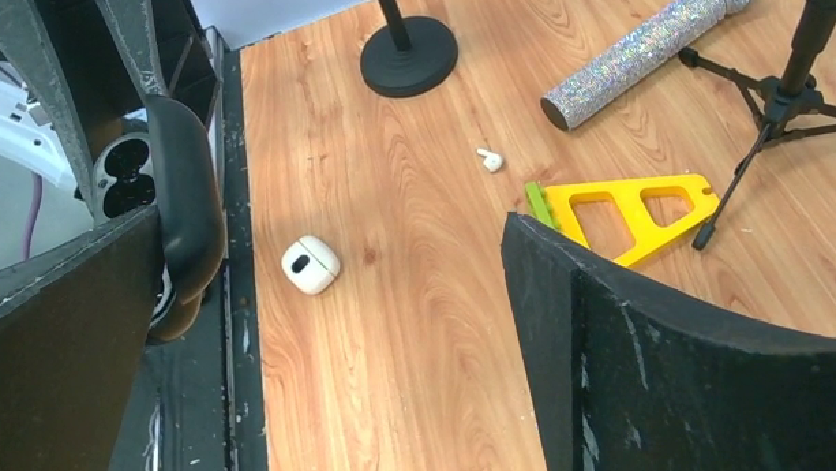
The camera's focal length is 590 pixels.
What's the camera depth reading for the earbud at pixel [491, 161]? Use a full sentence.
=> The camera sees the earbud at pixel [491, 161] at a depth of 54.3cm.
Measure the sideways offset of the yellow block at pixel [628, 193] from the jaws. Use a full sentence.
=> The lateral move that lines the hand up with the yellow block at pixel [628, 193] is 22.7cm to the right.
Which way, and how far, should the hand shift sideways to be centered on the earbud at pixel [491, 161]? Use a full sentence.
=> With respect to the gripper tips, the lateral displacement of the earbud at pixel [491, 161] is 13.1cm to the right.
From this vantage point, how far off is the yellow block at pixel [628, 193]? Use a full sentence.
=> The distance from the camera to the yellow block at pixel [628, 193] is 47.5cm.
